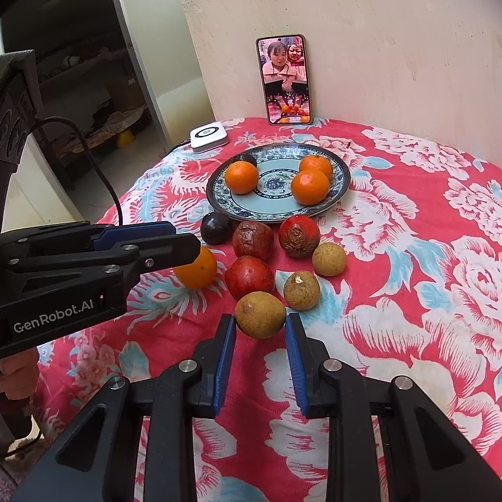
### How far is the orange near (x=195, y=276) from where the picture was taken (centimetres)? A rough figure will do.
16 centimetres.

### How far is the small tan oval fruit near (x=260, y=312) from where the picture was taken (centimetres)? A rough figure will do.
11 centimetres.

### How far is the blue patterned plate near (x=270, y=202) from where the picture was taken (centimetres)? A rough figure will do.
22 centimetres.

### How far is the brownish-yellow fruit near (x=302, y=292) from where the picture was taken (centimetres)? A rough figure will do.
14 centimetres.

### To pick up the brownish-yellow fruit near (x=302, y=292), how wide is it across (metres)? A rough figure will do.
0.02 metres.

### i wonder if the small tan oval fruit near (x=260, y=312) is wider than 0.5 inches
Yep.

